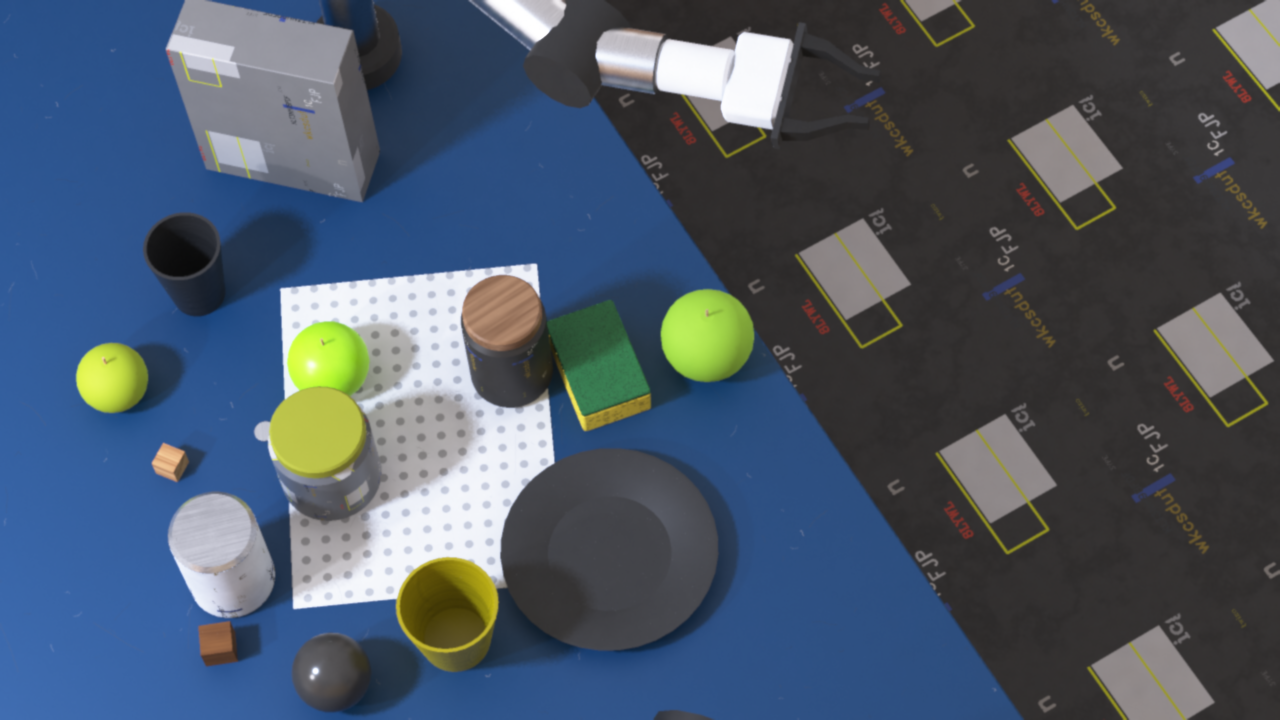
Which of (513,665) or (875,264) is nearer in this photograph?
(513,665)

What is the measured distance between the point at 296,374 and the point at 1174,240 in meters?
1.225

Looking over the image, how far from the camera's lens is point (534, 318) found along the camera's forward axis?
2.332m

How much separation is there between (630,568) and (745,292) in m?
0.865

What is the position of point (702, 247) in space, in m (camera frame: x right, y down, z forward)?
(0.073, -0.132, 3.202)

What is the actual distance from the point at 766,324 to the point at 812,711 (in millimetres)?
918

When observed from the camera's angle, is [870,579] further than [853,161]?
No

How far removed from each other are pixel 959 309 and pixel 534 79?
1043 millimetres

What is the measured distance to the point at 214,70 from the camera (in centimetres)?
238.3

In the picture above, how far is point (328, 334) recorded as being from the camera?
2.399 meters

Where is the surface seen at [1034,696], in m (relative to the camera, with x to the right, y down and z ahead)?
(0.425, 0.363, 2.943)

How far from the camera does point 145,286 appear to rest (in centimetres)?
250.2

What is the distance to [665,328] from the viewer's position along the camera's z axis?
7.887ft

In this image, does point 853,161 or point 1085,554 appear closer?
point 1085,554

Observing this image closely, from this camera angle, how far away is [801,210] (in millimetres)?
3220

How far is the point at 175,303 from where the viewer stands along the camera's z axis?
97.36 inches

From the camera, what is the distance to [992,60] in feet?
10.842
